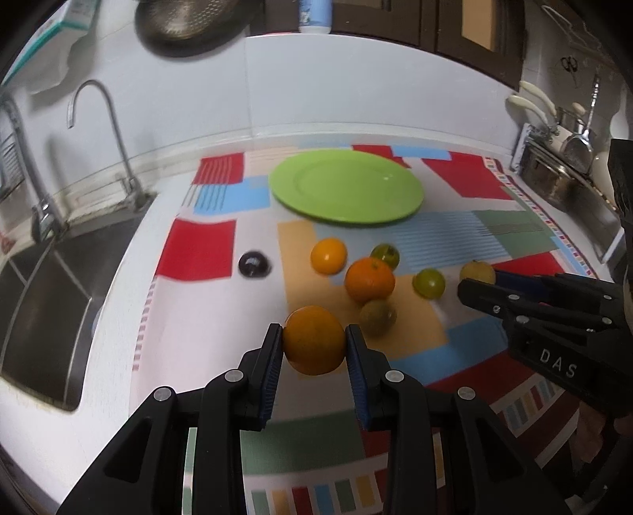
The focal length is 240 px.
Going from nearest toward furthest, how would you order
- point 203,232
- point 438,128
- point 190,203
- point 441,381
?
point 441,381 → point 203,232 → point 190,203 → point 438,128

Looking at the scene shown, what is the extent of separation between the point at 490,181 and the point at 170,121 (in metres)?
0.667

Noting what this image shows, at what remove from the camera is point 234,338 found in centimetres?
17.9

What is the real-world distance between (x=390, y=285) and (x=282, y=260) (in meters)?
0.107

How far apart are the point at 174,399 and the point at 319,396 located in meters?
0.111

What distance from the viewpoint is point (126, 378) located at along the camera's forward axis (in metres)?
0.144

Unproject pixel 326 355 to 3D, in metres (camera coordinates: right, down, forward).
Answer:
(0.006, 0.038, 0.103)

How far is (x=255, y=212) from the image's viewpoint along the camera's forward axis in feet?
0.965

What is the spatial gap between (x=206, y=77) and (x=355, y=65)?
0.869 feet

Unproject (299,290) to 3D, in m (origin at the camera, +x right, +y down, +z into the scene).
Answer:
(-0.012, 0.019, 0.212)

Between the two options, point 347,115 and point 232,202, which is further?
point 347,115

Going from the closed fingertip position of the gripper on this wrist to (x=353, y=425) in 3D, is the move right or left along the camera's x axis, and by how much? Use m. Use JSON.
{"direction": "right", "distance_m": 0.027}

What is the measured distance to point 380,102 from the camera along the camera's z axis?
0.381 metres

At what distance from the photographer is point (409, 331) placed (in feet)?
0.602

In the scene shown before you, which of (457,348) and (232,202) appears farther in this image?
(232,202)

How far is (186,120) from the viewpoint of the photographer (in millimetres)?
342

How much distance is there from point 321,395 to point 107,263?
1.117ft

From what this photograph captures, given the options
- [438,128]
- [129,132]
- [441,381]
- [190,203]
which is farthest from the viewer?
[438,128]

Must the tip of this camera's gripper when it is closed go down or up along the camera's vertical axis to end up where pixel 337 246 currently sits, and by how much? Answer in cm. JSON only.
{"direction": "up", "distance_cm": 5.5}

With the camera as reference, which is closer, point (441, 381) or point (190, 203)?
point (441, 381)

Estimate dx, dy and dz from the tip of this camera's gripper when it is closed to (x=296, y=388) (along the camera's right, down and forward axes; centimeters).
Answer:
(-1.2, 4.8, 2.3)

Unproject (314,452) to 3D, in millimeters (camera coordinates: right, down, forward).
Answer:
(0, 117, 123)

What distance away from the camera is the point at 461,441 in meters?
0.045

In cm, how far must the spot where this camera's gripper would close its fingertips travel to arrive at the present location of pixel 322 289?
8.4

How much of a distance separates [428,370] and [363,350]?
4.12 inches

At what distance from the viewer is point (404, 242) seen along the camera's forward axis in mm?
257

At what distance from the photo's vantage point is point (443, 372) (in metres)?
0.157
